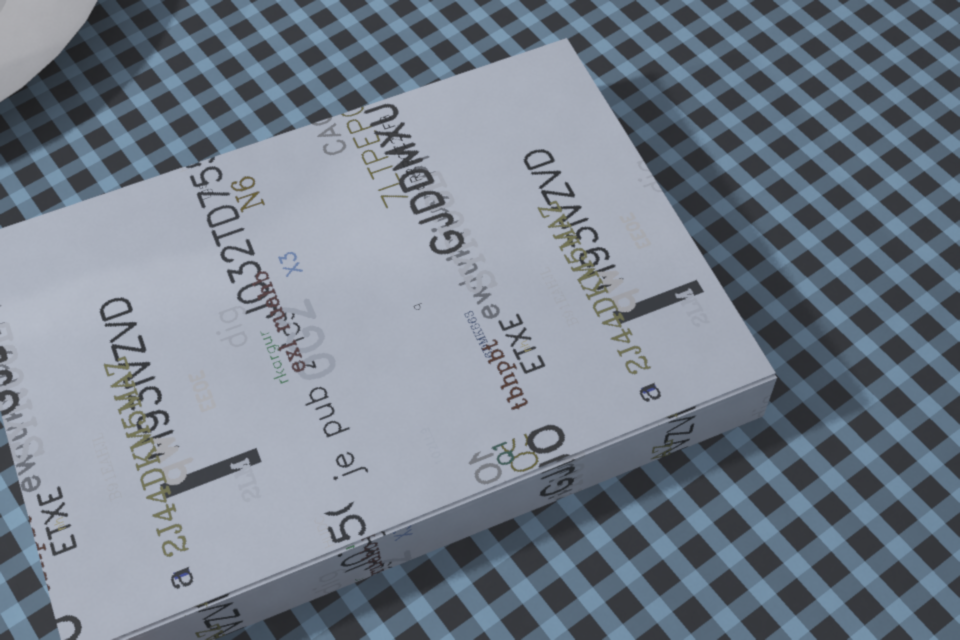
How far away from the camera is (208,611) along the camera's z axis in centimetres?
32.2

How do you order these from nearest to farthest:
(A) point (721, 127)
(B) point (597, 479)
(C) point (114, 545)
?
(C) point (114, 545)
(B) point (597, 479)
(A) point (721, 127)

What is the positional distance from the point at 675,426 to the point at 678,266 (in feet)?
0.153

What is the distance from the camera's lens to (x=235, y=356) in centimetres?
35.5

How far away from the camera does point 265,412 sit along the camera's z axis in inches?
13.61

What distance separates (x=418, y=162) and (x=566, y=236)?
5.0cm

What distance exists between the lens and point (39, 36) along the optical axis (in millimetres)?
428

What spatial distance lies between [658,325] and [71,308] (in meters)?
0.160

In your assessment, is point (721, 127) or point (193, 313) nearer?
point (193, 313)

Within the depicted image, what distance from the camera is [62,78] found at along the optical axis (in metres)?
0.438

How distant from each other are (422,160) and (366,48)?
0.073 m

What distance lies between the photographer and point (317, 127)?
395 mm

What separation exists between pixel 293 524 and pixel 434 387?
0.168 ft

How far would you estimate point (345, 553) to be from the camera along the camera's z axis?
0.328 metres

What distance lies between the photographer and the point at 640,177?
38.3 centimetres

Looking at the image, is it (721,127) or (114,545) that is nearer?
(114,545)

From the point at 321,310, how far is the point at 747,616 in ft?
0.452

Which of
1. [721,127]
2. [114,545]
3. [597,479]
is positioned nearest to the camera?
[114,545]

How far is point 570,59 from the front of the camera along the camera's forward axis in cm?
40.7

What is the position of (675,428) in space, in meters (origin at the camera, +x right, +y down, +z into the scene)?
(0.051, 0.028, 0.349)

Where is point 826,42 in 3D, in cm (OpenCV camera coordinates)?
(11.4, -9.2, 43.9)

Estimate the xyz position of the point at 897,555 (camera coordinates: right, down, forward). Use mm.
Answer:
(109, 61, 346)
